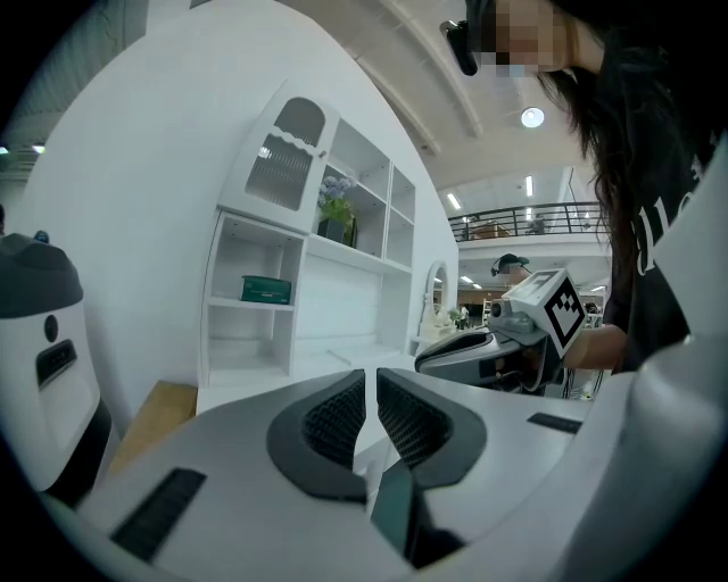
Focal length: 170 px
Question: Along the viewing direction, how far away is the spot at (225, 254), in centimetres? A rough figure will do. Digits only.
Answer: 57

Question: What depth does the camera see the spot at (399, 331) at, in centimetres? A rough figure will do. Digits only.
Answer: 108

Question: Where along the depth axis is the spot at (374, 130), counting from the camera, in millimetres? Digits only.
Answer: 1154

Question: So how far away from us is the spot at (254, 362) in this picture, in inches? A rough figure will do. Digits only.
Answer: 23

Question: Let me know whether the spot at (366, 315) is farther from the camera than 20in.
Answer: Yes

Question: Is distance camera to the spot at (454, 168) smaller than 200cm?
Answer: No

